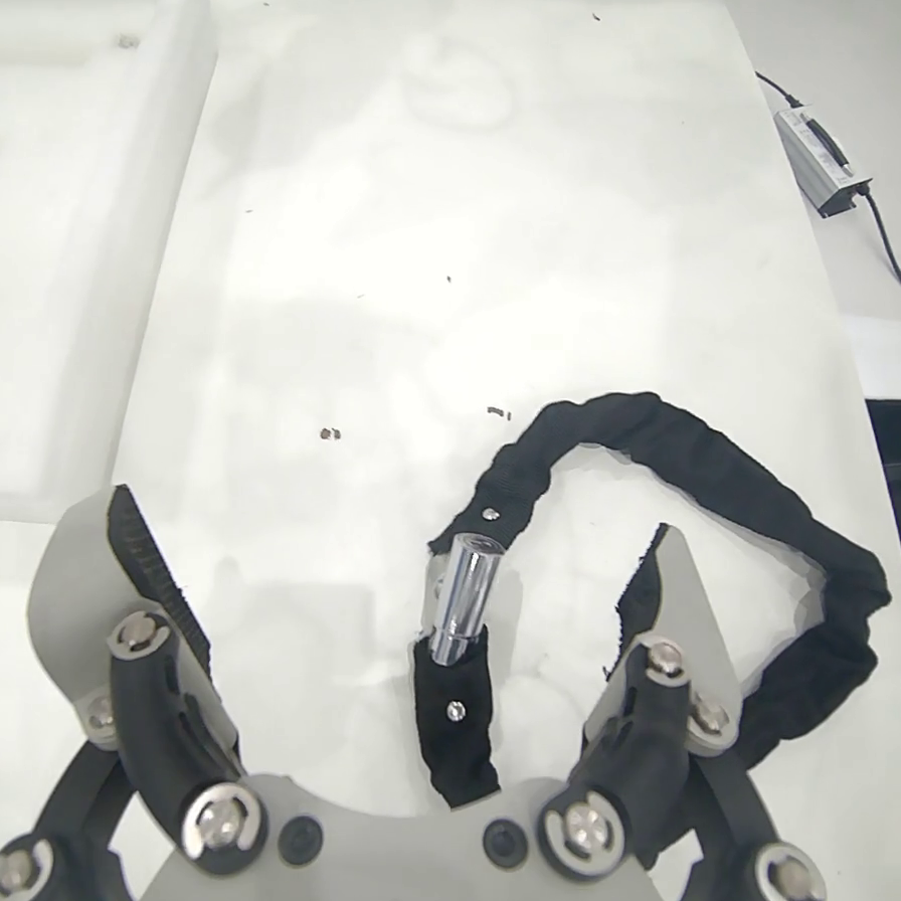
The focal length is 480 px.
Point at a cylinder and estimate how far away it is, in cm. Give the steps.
Position in the image: (477, 555)
Edge pixels: (443, 665), (481, 535)
Size in pixels = √((481 - 443)² + (665 - 535)²) = 135 px
Physical size ≈ 5.0 cm
Depth = focal length × physical size / size in pixels = 480 × 5.0 / 135 = 17.8 cm
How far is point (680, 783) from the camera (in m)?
0.070
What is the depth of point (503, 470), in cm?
21.0
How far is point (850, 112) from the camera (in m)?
1.214
